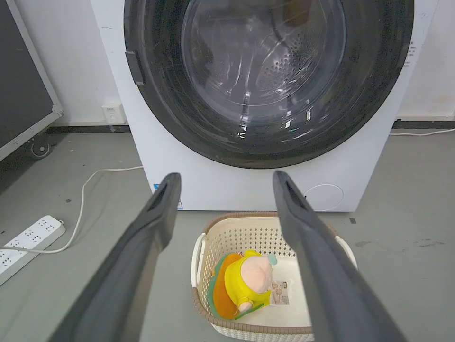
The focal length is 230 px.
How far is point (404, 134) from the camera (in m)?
1.05
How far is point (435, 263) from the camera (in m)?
0.58
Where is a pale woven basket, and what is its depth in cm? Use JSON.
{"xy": [240, 232], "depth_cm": 57.1}
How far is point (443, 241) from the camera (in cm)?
62.7
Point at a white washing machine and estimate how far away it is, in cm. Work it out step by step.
Pixel: (261, 82)
Edges: (122, 105), (399, 105)
Span in the image = 399 - 122 = 277 px
Physical span: about 60.1 cm
Depth = focal length * physical span / span in the image = 230 * 60.1 / 277 = 49.9 cm
